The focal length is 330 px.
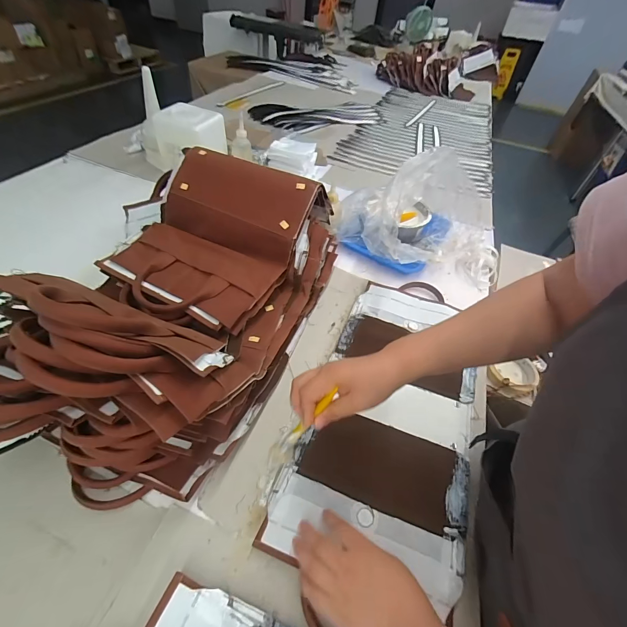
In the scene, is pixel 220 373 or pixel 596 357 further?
pixel 220 373

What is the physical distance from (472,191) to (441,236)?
0.414 feet

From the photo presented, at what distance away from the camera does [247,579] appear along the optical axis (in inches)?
14.98

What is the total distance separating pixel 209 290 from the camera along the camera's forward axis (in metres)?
0.526

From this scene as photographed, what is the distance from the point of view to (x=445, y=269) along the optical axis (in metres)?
0.795

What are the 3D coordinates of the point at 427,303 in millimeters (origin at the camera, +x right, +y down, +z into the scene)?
(242, -22, 701)

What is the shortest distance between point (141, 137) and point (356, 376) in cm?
110.1

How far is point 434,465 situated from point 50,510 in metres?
0.509

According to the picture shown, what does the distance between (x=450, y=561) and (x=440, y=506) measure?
61 mm

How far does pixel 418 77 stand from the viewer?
76.48 inches

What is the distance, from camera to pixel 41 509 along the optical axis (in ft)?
1.341

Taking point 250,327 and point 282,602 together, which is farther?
point 250,327

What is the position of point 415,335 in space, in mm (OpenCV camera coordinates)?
(122, 26, 393)

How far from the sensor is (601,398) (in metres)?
0.193

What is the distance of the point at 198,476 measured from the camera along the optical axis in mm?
436

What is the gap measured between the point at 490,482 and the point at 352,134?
1.385 m

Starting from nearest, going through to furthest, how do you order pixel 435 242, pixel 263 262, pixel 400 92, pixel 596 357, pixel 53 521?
1. pixel 596 357
2. pixel 53 521
3. pixel 263 262
4. pixel 435 242
5. pixel 400 92

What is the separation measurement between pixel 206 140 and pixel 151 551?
0.896m

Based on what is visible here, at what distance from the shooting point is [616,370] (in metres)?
0.191

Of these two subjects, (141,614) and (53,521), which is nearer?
(141,614)

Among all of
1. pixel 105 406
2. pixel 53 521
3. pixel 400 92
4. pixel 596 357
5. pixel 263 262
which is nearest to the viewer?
pixel 596 357

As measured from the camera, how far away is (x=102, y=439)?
1.191 feet

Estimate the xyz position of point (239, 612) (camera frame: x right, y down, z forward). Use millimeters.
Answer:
(-80, 322, 356)
